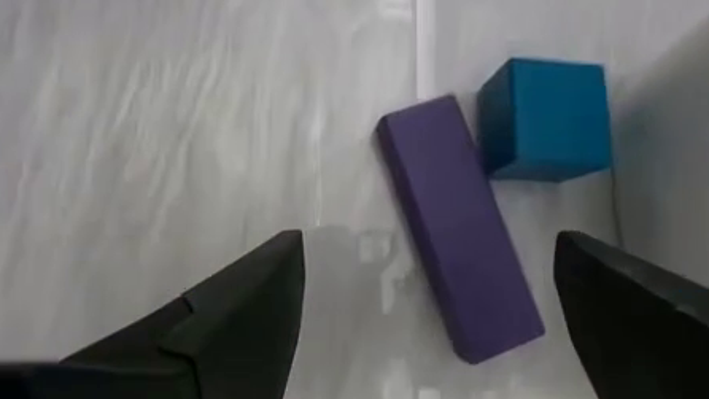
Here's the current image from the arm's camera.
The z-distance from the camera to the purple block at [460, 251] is 14.9cm.
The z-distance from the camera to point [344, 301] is 16.0cm.
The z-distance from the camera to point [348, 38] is 17.2cm.
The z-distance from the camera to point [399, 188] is 16.0cm.
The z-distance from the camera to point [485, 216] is 15.1cm.
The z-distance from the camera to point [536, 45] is 17.8cm.
